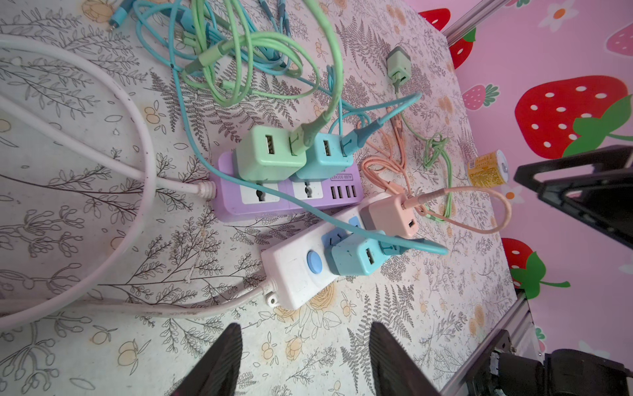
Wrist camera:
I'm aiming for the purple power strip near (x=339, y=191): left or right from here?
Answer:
Right.
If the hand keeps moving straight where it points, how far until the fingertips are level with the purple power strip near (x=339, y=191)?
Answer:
15.8 cm.
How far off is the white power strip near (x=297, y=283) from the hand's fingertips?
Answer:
9.6 cm.
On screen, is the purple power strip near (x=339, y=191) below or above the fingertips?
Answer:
Above.
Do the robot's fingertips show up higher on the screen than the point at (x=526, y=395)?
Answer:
Yes.
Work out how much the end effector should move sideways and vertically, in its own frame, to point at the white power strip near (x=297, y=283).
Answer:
Left by 0.6 cm; down by 5.1 cm.
